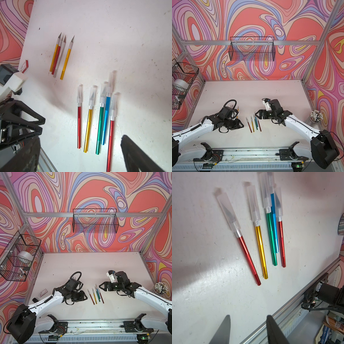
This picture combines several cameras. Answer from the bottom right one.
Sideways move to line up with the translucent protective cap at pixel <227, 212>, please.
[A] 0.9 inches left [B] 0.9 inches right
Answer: A
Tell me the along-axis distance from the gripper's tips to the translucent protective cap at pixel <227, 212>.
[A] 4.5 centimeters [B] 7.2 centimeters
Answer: B
